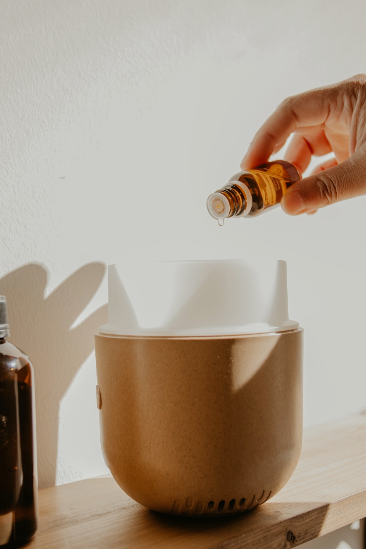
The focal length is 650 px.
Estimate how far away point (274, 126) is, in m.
0.531
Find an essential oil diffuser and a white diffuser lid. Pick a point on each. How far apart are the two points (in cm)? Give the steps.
Essential oil diffuser: pixel (201, 384), depth ~ 36.3 cm
White diffuser lid: pixel (198, 297), depth ~ 37.4 cm
Gap across the image ~ 4.8 cm
Depth gap = 37.4 - 36.3 = 1.1 cm
Distance = sqrt(gap across the image**2 + depth gap**2) = sqrt(4.8**2 + 1.1**2) = 4.9 cm
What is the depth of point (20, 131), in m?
0.445
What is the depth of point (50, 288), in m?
0.455
